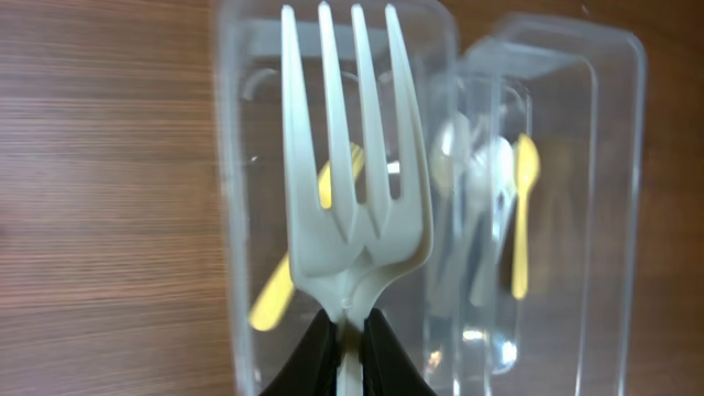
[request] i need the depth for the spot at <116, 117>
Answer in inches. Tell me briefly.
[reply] Close to 9.5 inches.
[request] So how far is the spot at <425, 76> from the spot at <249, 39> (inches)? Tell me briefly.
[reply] Roughly 5.8 inches.
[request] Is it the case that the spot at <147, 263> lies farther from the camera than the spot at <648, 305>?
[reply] Nope.
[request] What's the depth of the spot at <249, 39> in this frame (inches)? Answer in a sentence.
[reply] Its depth is about 10.4 inches.
